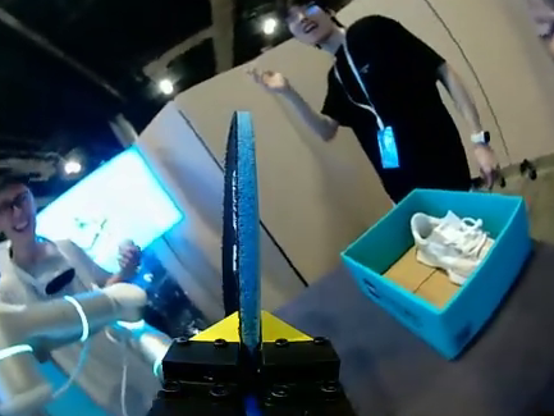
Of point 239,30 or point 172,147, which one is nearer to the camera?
point 172,147

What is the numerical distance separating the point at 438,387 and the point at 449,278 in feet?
0.872

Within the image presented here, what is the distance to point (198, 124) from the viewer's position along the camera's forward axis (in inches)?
65.66

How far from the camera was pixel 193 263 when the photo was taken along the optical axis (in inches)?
75.23

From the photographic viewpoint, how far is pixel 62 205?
1.371m

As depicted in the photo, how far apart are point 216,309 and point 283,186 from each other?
1085mm

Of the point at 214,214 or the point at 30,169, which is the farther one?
the point at 30,169

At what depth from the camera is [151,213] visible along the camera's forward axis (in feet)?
5.613

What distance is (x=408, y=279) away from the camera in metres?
0.613

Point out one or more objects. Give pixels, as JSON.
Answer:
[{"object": "insole", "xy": [241, 219]}]

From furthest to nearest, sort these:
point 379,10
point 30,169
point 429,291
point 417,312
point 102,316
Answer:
point 30,169 → point 379,10 → point 429,291 → point 102,316 → point 417,312

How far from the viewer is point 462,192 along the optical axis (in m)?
0.515

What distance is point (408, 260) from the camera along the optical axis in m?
0.676

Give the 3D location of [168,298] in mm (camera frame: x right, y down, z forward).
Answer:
(-912, 774, 2061)

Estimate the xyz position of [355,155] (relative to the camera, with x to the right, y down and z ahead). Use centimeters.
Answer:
(63.7, -42.4, 209.9)

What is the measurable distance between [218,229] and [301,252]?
611mm

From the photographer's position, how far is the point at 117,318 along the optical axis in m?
0.522

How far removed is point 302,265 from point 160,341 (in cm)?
144.4
